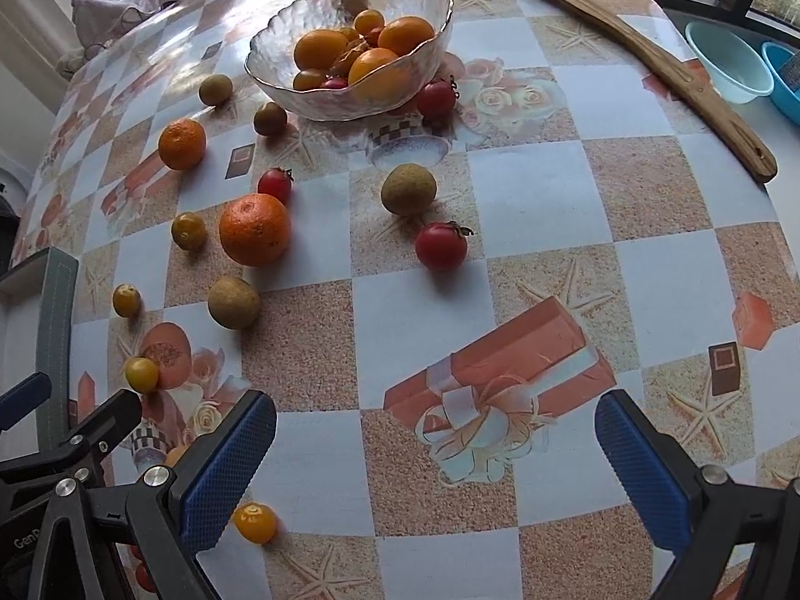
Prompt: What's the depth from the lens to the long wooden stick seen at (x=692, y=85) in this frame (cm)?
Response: 18.1 cm.

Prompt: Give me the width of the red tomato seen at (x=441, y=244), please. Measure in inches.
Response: 0.9 in.

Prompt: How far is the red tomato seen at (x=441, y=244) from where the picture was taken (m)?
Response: 0.164 m.

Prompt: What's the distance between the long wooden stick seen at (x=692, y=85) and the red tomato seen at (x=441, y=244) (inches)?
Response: 8.0 in.

